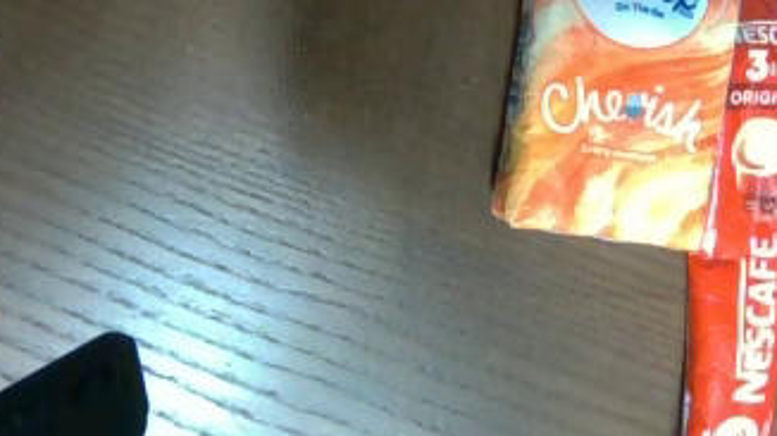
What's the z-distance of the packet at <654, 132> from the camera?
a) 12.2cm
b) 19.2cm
b)
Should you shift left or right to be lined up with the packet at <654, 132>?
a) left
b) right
b)
